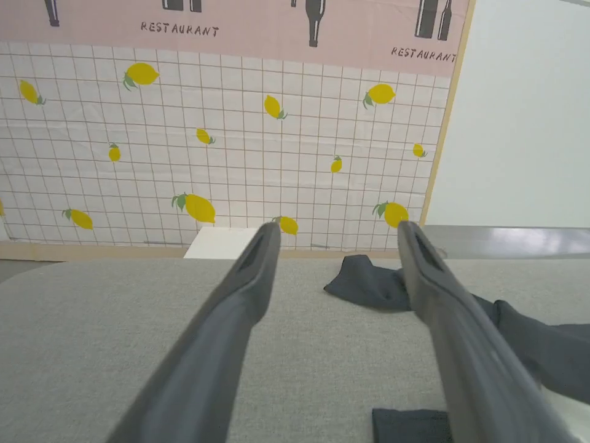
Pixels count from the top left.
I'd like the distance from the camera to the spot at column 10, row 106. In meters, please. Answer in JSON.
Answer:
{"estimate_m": 0.777}
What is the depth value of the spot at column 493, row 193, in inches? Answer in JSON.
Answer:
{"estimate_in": 42.6}
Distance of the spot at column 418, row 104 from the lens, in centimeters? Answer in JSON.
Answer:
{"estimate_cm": 77.5}
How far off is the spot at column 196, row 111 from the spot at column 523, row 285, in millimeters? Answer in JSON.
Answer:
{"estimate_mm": 784}
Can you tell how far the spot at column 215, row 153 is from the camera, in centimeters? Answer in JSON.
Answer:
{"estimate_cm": 83.7}
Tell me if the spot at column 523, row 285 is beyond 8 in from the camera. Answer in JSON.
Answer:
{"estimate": true}
